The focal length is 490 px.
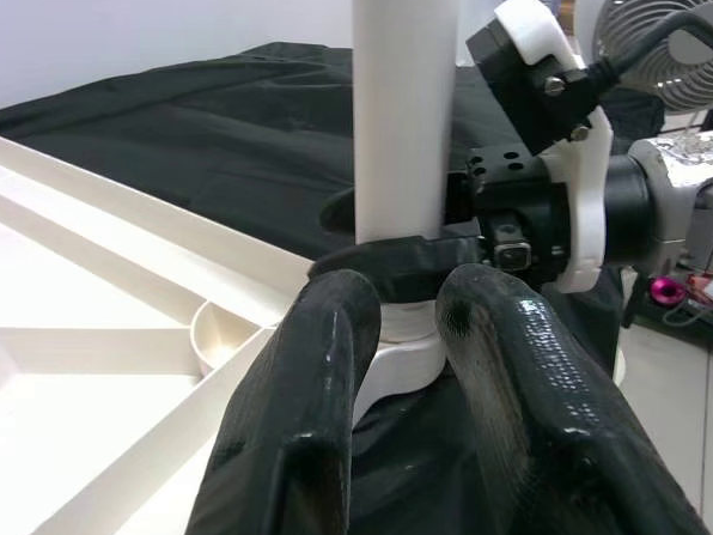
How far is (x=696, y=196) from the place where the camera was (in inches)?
7.24

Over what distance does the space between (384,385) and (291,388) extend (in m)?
0.170

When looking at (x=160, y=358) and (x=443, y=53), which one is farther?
(x=160, y=358)

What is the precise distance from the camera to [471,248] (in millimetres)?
189

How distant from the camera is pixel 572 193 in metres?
0.186

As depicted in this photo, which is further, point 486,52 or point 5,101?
point 5,101

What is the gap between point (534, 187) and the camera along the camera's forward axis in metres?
0.191

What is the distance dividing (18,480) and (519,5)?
25.8 centimetres

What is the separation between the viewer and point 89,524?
0.513 ft

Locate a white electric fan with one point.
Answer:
(660, 24)

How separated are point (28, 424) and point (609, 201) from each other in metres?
0.268

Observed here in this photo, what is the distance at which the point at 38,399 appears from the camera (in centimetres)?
23.0

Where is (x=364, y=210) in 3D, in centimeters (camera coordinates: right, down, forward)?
(0.3, -2.4, 20.6)

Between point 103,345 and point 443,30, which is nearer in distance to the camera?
point 443,30

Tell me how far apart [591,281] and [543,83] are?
3.35 inches

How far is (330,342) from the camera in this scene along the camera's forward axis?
0.069 meters

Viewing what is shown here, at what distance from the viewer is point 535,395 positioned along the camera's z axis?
6.0 centimetres

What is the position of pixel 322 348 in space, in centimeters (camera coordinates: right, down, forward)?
(-0.5, 1.1, 6.8)
